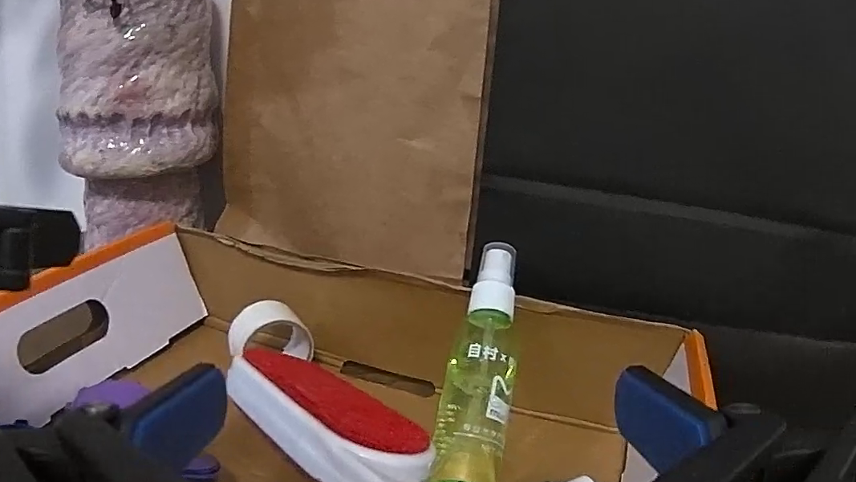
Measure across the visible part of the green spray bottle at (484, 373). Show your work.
Real size ≈ 3.2 cm
Endpoints: (446, 367), (515, 379)
Size in pixels = √((515 − 446)² + (379 − 367)²) = 70 px
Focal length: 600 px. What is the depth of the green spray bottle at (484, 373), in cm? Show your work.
Distance from the camera = focal length × real size / size in pixels = 600 × 3.2 / 70 = 27.4 cm
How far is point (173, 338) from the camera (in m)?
0.363
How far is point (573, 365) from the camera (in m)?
0.306
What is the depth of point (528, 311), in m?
0.305
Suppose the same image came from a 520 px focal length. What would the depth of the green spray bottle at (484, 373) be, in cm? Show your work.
Distance from the camera = focal length × real size / size in pixels = 520 × 3.2 / 70 = 23.8 cm
